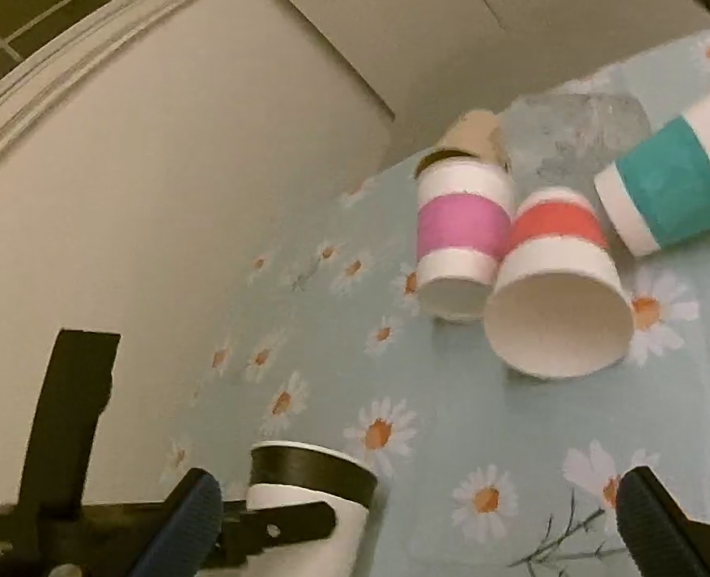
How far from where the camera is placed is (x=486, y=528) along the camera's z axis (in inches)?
8.72

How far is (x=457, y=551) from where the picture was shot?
224mm

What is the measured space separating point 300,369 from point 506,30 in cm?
69.0

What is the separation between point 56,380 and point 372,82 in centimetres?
163.3

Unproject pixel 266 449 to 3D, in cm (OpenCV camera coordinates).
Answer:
(-4.8, 8.4, 25.1)

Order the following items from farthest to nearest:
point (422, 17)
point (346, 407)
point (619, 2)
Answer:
point (422, 17) → point (619, 2) → point (346, 407)

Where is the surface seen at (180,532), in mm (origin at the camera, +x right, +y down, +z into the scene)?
(-37, 48, 87)

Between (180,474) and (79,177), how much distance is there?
2.128 ft

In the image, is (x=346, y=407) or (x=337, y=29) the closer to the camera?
(x=346, y=407)

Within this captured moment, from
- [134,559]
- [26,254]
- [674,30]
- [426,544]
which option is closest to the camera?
[134,559]

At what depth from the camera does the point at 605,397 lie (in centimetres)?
22.0

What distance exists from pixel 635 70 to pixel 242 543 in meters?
0.465

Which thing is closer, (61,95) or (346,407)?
(346,407)

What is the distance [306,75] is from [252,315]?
1.102 m

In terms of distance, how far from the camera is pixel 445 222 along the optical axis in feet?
1.017

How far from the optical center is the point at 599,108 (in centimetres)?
26.7

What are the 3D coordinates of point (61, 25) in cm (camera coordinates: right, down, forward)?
(-70.9, -63.4, 90.7)

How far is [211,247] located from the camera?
3.407ft

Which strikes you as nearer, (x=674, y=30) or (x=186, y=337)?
(x=674, y=30)

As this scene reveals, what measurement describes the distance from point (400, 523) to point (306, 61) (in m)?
1.501

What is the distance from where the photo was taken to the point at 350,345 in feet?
1.350

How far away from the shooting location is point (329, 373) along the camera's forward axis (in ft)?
1.333

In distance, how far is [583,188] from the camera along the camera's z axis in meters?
0.270
